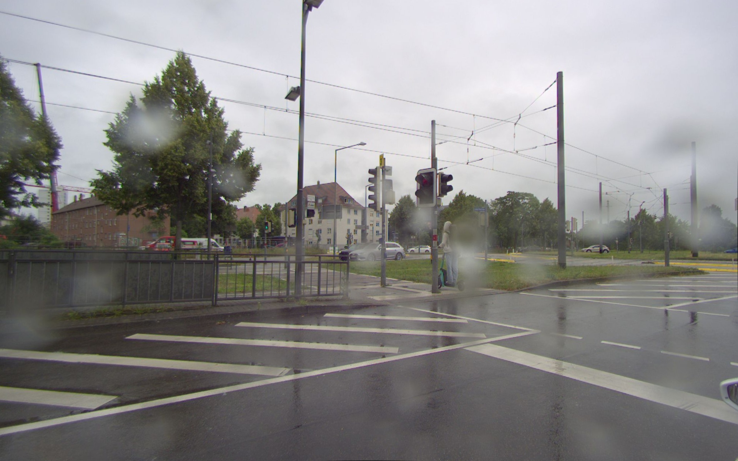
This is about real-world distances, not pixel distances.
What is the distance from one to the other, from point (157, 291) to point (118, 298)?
58 cm

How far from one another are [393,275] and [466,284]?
15.2ft

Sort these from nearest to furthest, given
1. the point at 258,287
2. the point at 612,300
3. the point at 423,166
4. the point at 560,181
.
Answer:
the point at 612,300, the point at 423,166, the point at 258,287, the point at 560,181

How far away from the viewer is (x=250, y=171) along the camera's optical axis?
29063mm

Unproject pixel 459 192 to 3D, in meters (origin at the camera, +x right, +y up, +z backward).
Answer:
(17.82, 8.00, -76.93)

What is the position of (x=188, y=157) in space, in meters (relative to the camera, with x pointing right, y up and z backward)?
(-12.51, 4.98, -25.88)

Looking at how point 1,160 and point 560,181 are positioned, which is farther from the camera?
point 1,160

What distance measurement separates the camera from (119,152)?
24.9 meters

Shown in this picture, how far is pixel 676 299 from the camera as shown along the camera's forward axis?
345 inches

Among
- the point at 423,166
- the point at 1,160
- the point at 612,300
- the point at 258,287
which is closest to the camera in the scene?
the point at 612,300

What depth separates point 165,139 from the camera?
23.7 meters

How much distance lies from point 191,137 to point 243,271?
13986 mm

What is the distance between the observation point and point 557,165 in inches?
663

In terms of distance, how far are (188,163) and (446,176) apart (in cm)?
2079

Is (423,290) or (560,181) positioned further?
(560,181)

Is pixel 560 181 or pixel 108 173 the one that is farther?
pixel 108 173

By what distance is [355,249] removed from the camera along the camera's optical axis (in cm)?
2611

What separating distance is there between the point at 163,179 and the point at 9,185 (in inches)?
357

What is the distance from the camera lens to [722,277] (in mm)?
13203

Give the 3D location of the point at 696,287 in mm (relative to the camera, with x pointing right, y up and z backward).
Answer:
(9257, -1482, -10787)

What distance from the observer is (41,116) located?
78.3 ft

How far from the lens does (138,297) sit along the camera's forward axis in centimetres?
647

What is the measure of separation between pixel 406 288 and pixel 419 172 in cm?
304
